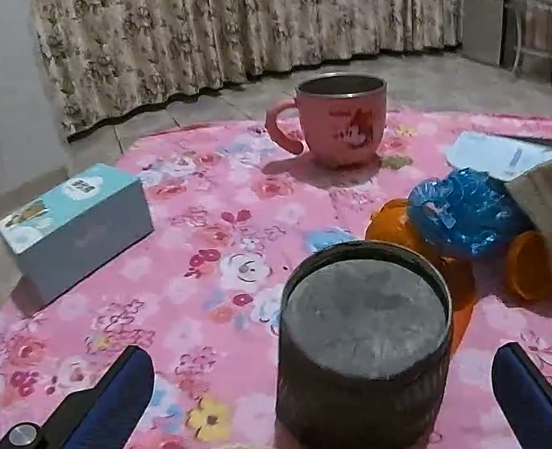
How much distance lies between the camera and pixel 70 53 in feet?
5.947

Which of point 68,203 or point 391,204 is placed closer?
point 391,204

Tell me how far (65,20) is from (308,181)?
2037 mm

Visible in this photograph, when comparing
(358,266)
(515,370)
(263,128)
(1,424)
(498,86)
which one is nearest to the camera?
(515,370)

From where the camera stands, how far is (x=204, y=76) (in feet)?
7.324

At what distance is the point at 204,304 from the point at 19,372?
0.423 feet

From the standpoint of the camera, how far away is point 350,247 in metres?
0.149

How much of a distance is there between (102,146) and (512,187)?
1963 millimetres

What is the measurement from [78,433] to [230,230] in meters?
0.238

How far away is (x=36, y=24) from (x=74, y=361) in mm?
2110

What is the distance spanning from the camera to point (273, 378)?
7.66 inches

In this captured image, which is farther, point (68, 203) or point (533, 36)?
point (533, 36)

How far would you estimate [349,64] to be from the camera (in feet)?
8.253

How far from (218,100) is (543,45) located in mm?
2100

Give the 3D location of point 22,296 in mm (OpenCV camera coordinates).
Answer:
(-195, 52, 269)

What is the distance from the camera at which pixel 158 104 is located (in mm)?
2274

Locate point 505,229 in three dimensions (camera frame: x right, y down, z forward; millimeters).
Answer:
(129, 2, 206)

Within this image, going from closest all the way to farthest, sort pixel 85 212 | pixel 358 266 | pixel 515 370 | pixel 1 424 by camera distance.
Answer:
pixel 515 370 < pixel 358 266 < pixel 1 424 < pixel 85 212

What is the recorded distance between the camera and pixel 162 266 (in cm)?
28.2

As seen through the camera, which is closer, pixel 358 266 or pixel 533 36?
pixel 358 266

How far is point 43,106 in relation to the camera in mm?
1431

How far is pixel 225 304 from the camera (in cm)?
24.3

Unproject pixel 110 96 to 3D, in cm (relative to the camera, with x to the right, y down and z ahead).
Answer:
(-91.2, -69.1, 204.2)
